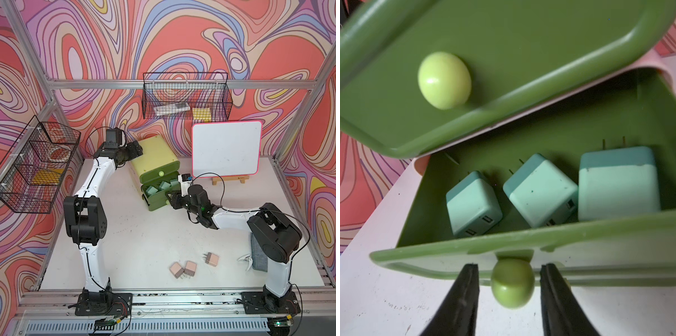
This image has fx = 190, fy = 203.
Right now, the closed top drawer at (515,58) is 10 cm from the gripper tips.
